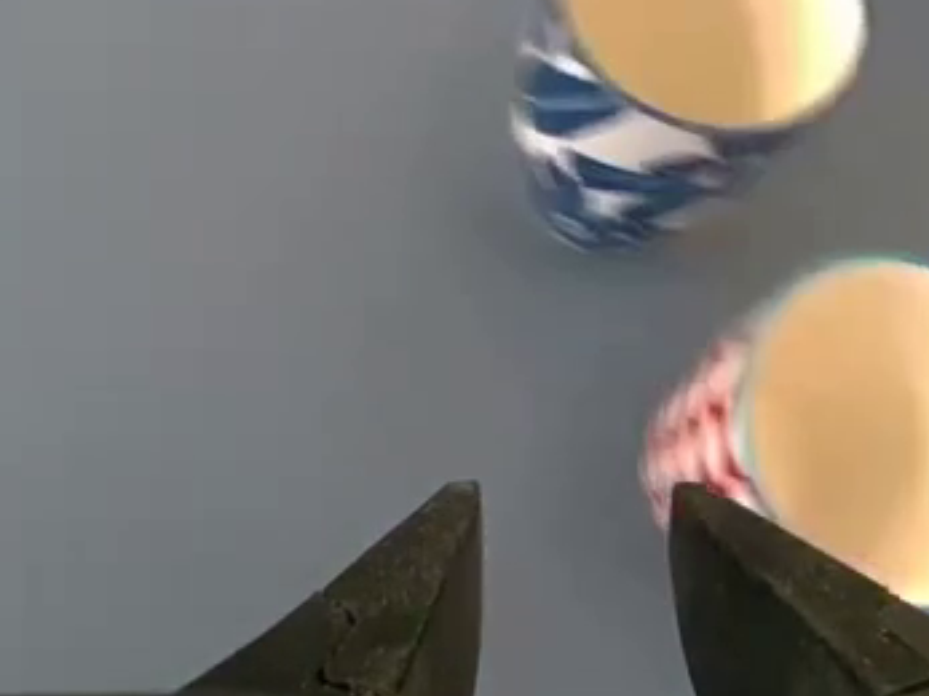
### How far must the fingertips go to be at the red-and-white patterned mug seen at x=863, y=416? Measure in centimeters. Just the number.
17.8

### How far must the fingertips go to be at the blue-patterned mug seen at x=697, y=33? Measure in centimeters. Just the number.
19.0

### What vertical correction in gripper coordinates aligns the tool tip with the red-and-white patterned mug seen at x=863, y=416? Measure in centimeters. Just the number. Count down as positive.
4.7

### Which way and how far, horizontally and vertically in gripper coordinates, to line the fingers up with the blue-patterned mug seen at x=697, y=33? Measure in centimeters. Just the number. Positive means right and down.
(4.7, -6.1)

